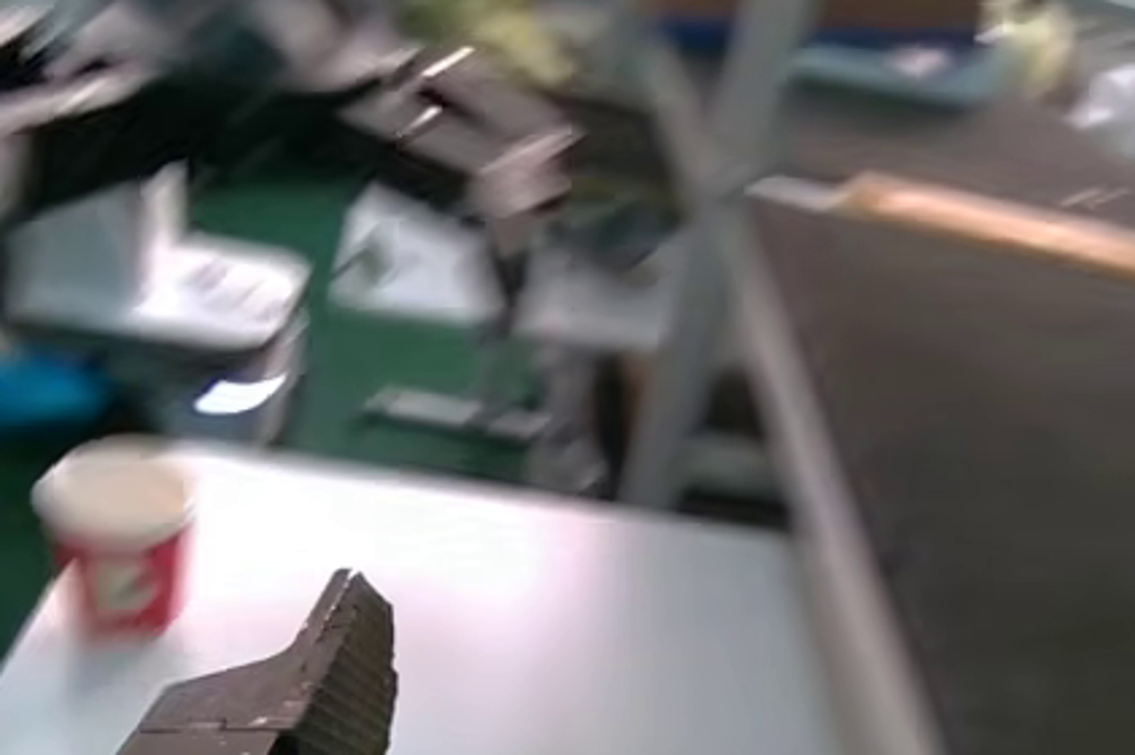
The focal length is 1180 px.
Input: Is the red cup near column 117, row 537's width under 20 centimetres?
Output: Yes.
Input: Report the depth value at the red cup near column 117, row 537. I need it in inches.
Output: That's 30 inches.
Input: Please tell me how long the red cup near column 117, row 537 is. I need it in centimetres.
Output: Around 14 centimetres, longest side.
